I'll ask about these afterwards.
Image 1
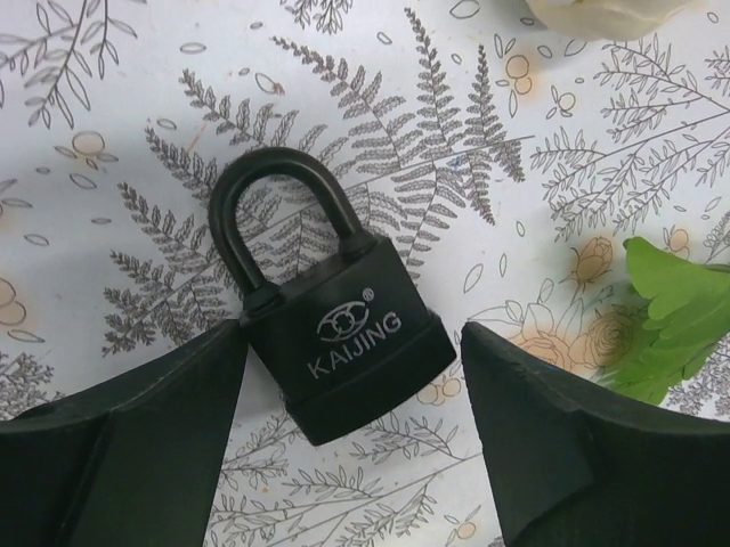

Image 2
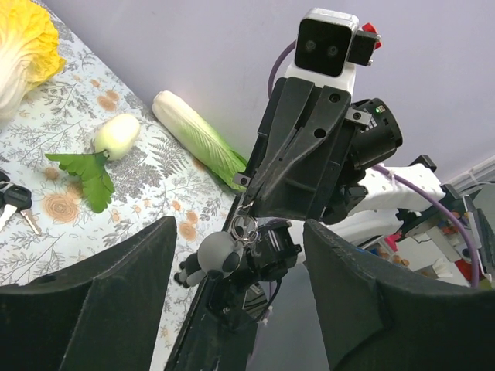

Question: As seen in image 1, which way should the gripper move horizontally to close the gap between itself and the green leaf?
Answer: right

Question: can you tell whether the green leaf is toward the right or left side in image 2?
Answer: left

